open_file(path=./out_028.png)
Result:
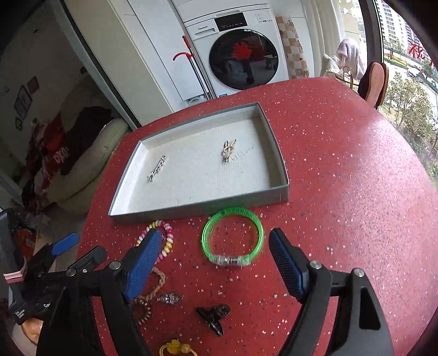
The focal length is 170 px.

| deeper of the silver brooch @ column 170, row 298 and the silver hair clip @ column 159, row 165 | the silver hair clip |
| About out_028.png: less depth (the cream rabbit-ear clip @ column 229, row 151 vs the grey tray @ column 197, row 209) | the grey tray |
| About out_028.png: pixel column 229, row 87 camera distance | 43.4 inches |
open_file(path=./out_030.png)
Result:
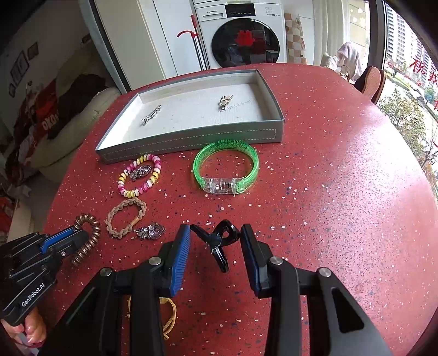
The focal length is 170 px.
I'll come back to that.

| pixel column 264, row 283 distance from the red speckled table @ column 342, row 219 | 5.1 inches |
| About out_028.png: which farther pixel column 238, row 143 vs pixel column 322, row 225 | pixel column 238, row 143 |
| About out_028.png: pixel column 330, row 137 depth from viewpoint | 9.1 inches |
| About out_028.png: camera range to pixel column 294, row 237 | 6.8 inches |
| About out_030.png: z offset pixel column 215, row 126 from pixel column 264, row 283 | 5.0 inches |
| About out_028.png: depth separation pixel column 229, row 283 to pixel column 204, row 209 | 1.9 inches |
